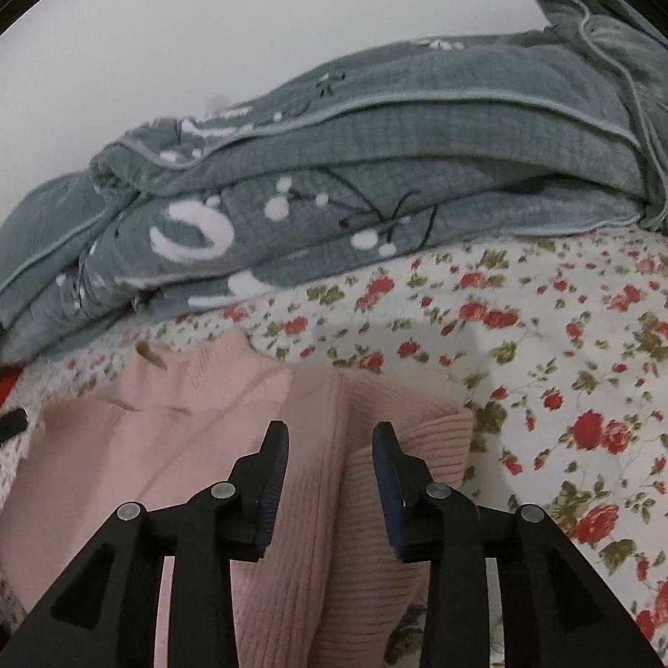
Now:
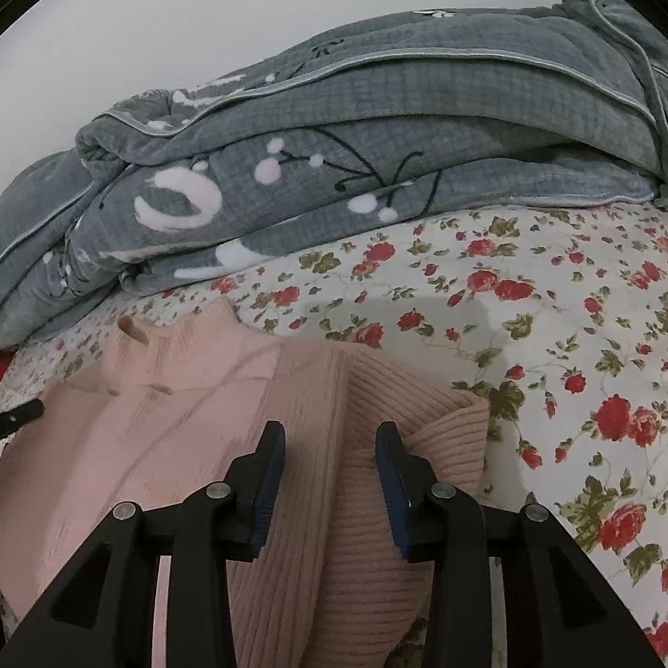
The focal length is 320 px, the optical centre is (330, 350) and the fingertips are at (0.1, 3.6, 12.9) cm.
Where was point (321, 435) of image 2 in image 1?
[325, 447]
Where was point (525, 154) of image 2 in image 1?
[516, 186]
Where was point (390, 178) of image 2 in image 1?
[390, 214]
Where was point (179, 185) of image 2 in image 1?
[193, 218]
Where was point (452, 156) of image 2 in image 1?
[447, 192]
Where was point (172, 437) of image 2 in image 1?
[187, 455]
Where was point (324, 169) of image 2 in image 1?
[329, 207]
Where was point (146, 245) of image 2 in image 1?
[161, 273]
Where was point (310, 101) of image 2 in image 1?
[315, 143]
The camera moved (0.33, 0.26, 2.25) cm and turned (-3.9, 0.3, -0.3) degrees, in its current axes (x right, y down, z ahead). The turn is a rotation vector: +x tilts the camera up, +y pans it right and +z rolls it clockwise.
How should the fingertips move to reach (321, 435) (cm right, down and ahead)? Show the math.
In image 1: (325, 447)
Lens distortion: too large to triangulate
Depth by eye ≈ 10.9 cm
Right of the camera = (x - centre x) * depth / focal length = (321 - 330) * 10.9 / 320 = -0.3 cm
Down from the camera = (y - centre y) * depth / focal length = (435 - 350) * 10.9 / 320 = 2.9 cm
Offset = (right, down, depth) - fingertips = (-0.3, 2.9, 10.9) - (0.1, 3.6, 12.9) = (-0.4, -0.7, -2.0) cm
Between the fingers? maybe
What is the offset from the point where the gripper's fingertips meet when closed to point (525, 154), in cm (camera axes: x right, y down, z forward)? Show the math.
In image 1: (516, 186)
Lens distortion: too large to triangulate
Depth by eye ≈ 17.9 cm
Right of the camera ≈ 15.2 cm
Down from the camera ≈ -15.3 cm
Offset = (right, down, depth) - fingertips = (15.2, -15.3, 17.9) - (0.1, 3.6, 12.9) = (15.1, -18.9, 5.0) cm
Between the fingers? no
